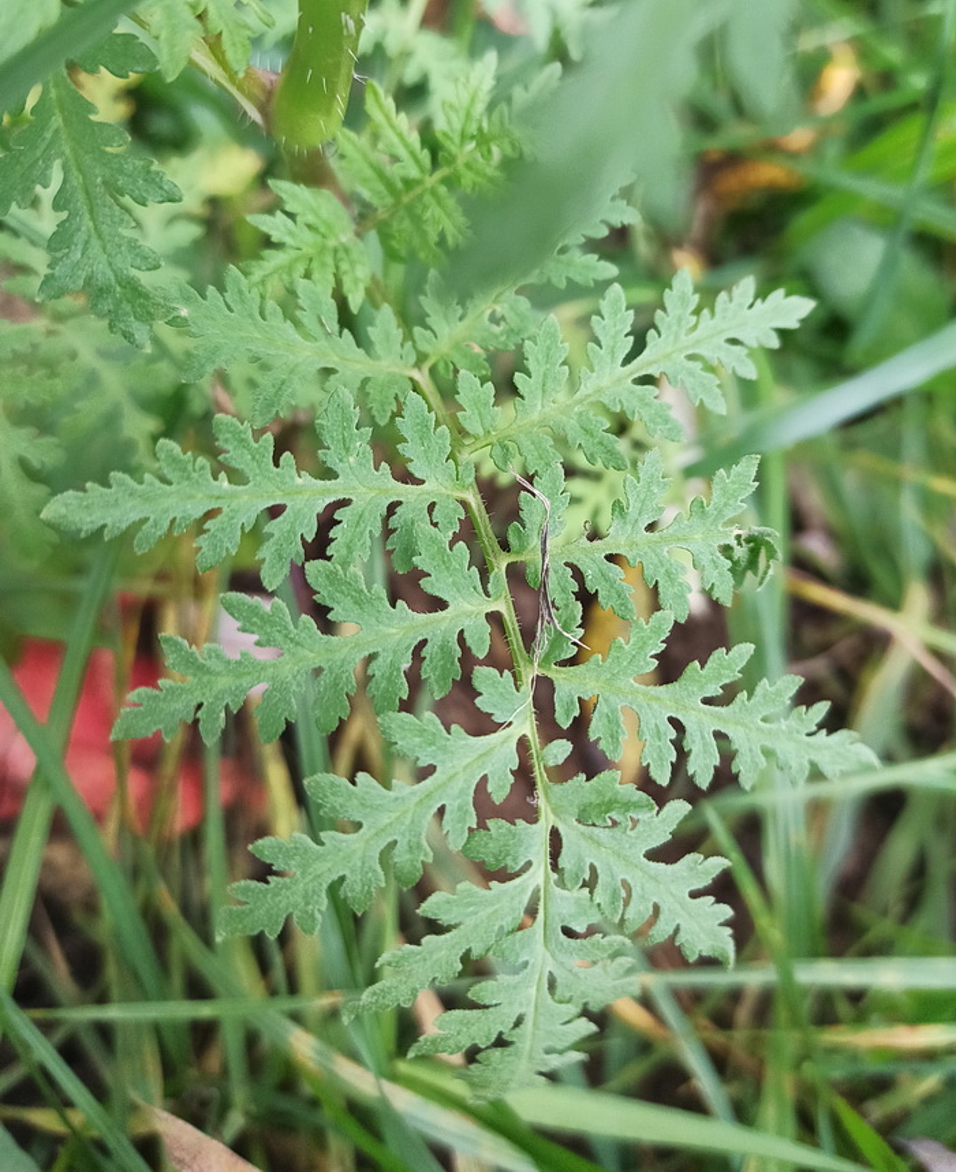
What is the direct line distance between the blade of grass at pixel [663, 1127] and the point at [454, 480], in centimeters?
10.5 cm

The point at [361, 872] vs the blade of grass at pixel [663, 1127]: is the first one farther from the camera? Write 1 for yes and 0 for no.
0

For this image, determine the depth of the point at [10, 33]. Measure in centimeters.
15.0 cm

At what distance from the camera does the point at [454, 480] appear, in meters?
0.171 m

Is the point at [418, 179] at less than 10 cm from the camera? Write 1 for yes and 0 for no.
0

